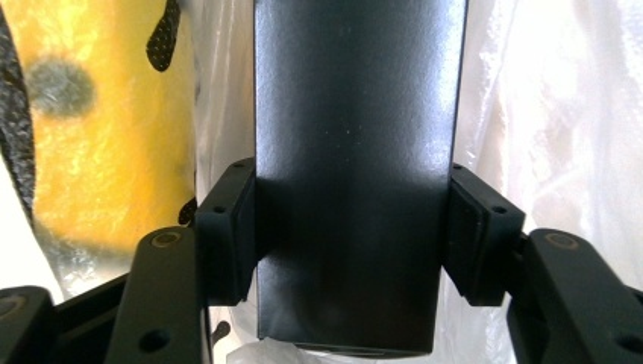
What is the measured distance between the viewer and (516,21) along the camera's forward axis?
12.0 centimetres

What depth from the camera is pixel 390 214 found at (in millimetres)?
90

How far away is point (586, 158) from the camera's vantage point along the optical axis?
128mm

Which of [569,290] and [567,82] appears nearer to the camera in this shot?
[569,290]

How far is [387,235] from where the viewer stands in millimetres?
91

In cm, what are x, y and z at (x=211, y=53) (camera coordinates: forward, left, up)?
(13.2, 4.4, 5.2)

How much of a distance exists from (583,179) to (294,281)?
0.394 ft

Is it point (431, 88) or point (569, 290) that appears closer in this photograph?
point (569, 290)

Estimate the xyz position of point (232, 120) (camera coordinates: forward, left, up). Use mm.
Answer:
(136, 37, 26)

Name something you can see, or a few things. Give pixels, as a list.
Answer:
- yellow packet [114, 143]

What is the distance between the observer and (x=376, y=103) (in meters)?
0.087

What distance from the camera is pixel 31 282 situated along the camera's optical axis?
0.164 meters

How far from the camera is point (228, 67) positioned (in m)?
0.132

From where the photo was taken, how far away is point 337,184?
9.0cm

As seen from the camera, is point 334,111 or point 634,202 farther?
point 634,202

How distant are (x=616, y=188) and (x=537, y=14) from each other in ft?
0.245

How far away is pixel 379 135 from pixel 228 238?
0.153 feet

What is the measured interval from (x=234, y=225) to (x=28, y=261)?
0.504 feet
